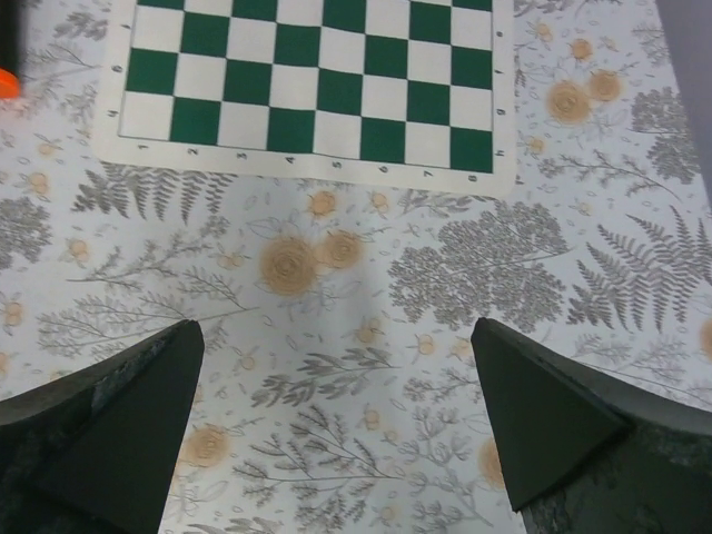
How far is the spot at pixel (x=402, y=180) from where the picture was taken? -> Roughly 388 mm.
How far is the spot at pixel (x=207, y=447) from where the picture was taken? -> Roughly 335 mm.
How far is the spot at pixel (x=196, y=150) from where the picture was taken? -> Roughly 366 mm.
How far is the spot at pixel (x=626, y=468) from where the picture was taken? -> Roughly 72 mm.
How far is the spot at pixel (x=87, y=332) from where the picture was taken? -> Roughly 334 mm.
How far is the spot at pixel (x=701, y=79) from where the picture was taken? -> Roughly 442 mm.
